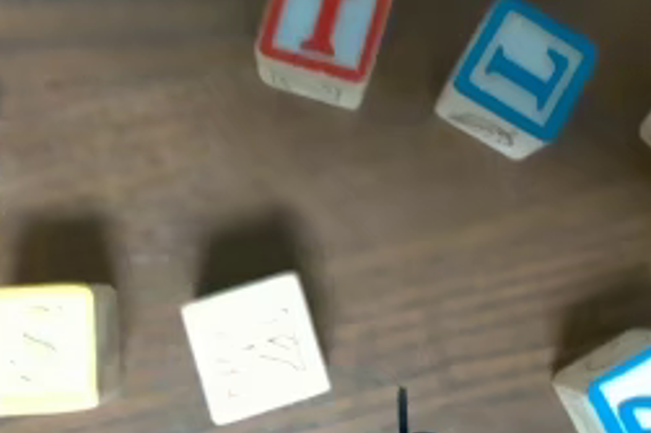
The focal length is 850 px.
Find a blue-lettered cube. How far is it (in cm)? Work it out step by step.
Pixel: (522, 71)
Edges: (484, 140), (552, 21)
Span in the image = √((552 − 484)² + (140 − 21)²) = 137 px
Physical span ≈ 3.6 cm
Depth = focal length × physical span / span in the image = 850 × 3.6 / 137 = 22.3 cm
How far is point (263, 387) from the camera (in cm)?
20.6
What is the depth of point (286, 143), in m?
0.243
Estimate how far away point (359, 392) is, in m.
0.237
